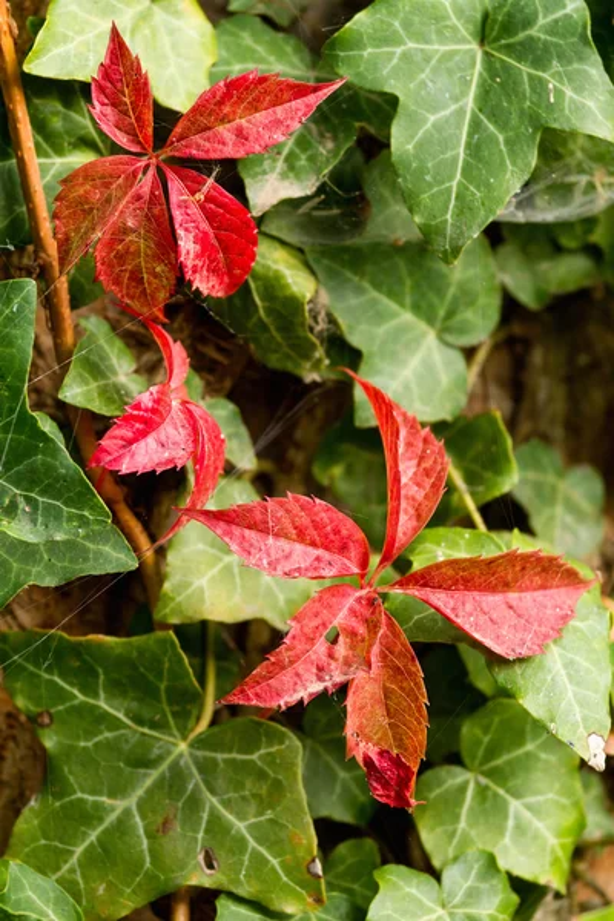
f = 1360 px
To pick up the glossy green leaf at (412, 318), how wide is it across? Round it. Around 6 centimeters across.
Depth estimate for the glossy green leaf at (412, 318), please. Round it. Roughly 42 centimeters from the viewpoint.
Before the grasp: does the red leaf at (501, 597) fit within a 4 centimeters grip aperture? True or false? True.
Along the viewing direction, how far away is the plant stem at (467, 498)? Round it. The depth is 42 centimeters.
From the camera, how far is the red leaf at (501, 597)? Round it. Roughly 35 centimeters.
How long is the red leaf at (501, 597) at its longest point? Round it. It's about 5 centimeters long.
